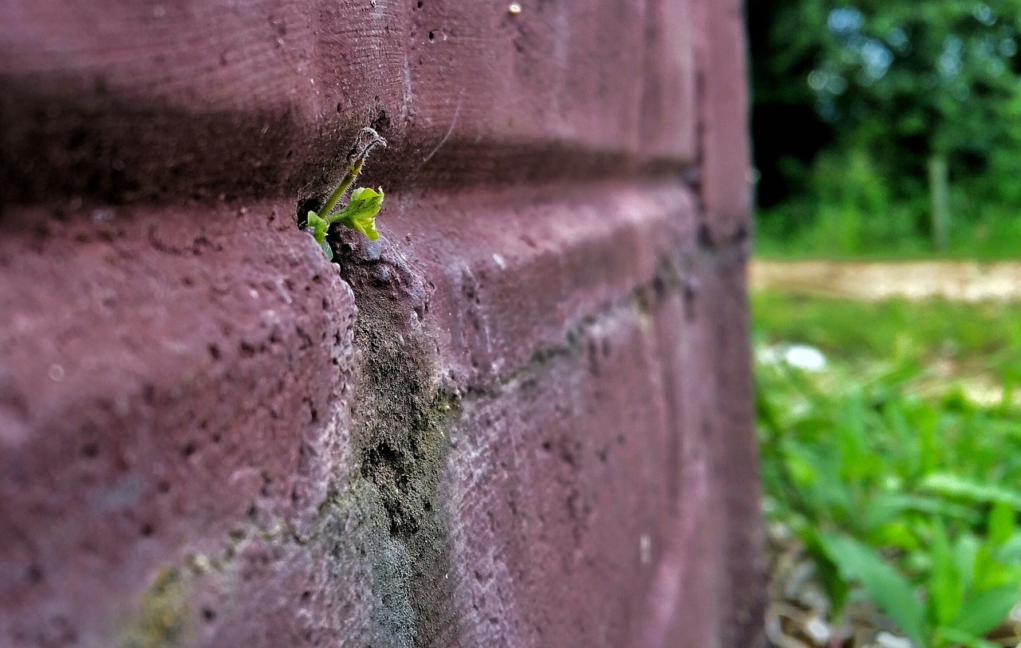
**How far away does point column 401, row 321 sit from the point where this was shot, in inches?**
10.1 in.

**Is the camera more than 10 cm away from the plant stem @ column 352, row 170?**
Yes.

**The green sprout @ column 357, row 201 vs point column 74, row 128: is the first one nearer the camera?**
No.

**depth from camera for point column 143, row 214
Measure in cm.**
21.0 cm.

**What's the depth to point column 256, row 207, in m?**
0.233 m.

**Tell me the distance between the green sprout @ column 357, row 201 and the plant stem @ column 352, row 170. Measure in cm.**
0.6 cm.

